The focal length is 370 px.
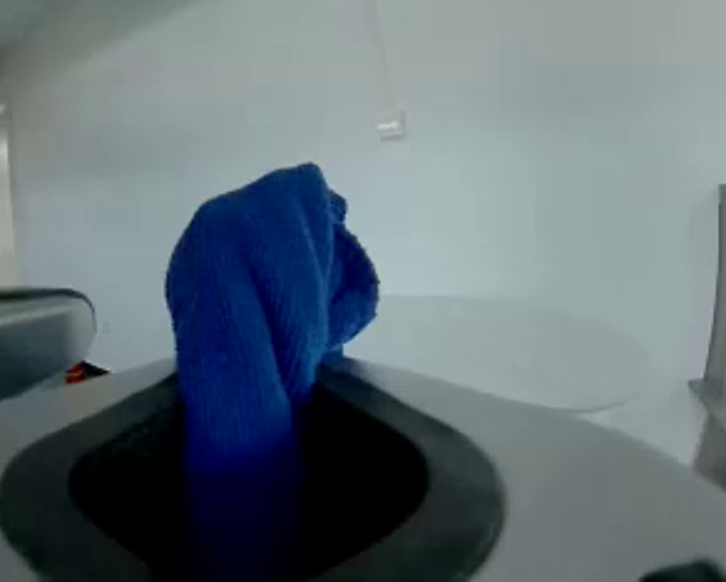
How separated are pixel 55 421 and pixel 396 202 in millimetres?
1245

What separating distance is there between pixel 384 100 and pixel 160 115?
42.28 inches

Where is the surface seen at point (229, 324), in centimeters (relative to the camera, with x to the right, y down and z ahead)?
(-2.9, 0.9, 8.3)

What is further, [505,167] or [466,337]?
[466,337]

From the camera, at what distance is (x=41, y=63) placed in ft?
5.275

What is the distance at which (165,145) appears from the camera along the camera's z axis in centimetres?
146.5

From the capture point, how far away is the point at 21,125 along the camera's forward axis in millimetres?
1831

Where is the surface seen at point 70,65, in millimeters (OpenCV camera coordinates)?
(-1752, -1287, 1523)

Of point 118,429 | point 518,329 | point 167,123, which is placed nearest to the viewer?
point 118,429

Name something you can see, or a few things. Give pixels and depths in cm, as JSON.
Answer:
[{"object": "cloth", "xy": [259, 346], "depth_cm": 8.8}]

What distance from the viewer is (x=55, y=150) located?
1747 mm

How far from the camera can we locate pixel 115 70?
1433 mm

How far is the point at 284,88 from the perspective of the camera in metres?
1.229

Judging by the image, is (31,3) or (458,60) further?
(31,3)

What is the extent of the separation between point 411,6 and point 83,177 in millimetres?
1981

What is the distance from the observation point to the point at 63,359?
117 mm

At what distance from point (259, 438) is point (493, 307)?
125.6 cm

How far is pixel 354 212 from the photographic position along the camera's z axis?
51.52 inches
